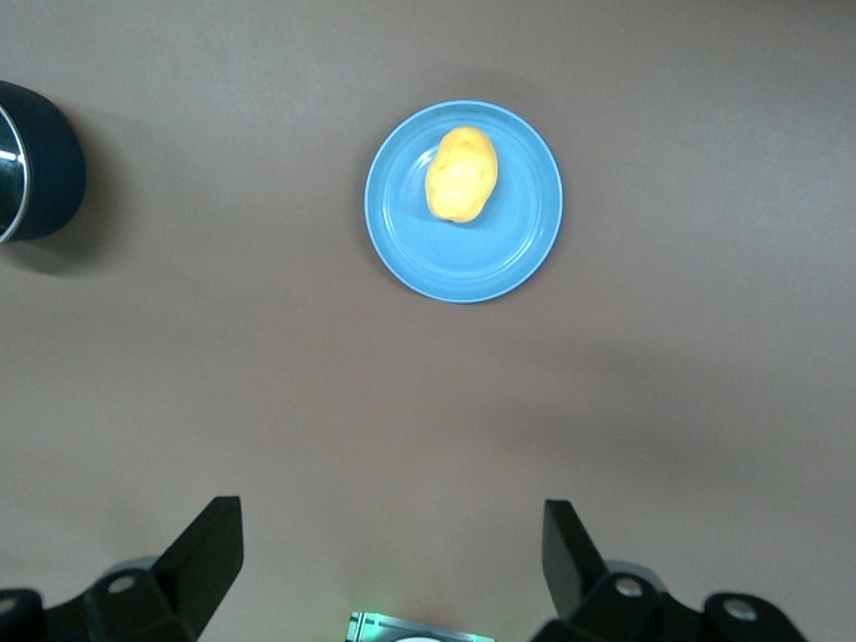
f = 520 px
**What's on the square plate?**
The plate is actually round, and it has a lumpy yellow object on it.

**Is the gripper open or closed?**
It's open.

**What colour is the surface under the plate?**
Greyish beige.

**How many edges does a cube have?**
A cube has 12 edges.

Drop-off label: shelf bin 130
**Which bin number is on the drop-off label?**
Shelf bin 130.

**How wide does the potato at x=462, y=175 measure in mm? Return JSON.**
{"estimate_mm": 65}

